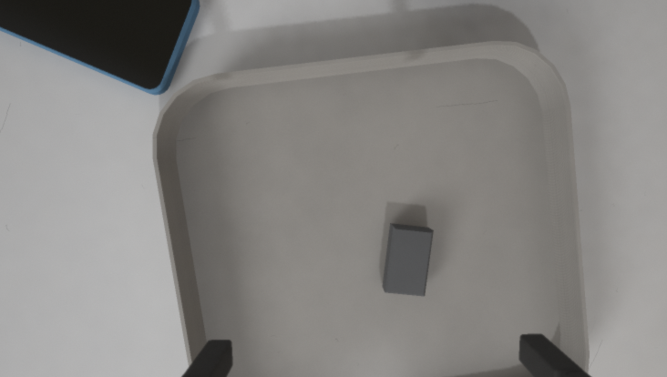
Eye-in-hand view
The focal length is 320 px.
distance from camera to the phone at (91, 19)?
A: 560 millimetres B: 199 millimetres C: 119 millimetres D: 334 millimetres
B: 199 millimetres
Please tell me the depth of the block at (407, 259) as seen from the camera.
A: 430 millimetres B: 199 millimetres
B: 199 millimetres
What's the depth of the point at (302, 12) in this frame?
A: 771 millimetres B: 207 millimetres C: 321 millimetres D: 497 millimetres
B: 207 millimetres
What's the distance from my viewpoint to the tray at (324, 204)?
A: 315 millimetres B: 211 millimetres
B: 211 millimetres
